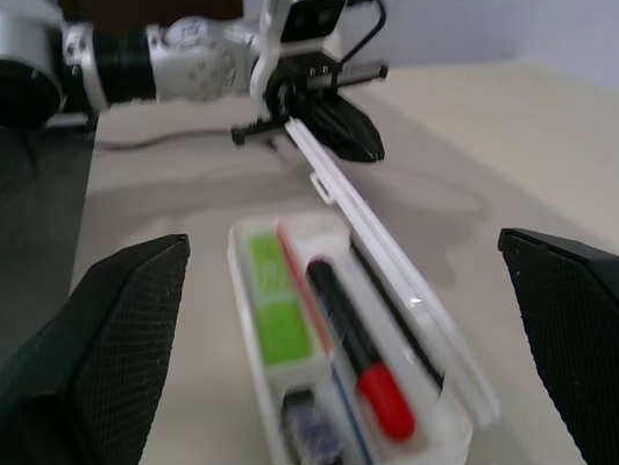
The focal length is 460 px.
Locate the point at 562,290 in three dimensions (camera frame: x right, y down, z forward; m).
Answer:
(0.043, 0.010, 0.079)

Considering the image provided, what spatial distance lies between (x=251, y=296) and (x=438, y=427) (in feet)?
0.455

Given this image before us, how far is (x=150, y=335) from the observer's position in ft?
0.255

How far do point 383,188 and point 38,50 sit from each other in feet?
0.967

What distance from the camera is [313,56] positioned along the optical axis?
320 mm

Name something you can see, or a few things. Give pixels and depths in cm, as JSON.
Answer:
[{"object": "thin black pen", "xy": [399, 315], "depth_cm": 27.8}]

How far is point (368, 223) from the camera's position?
0.301 meters

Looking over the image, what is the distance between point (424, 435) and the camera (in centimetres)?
21.8

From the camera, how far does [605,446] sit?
68 mm

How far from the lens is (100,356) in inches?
2.41

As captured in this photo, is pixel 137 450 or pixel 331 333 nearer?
pixel 137 450

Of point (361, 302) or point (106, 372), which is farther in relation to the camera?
point (361, 302)

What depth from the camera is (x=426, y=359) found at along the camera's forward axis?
25.3 centimetres

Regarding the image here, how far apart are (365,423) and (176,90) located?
0.279 m

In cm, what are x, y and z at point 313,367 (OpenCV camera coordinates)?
(0.2, 7.3, 25.2)

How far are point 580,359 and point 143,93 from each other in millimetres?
355

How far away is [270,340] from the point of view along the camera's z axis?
270 mm
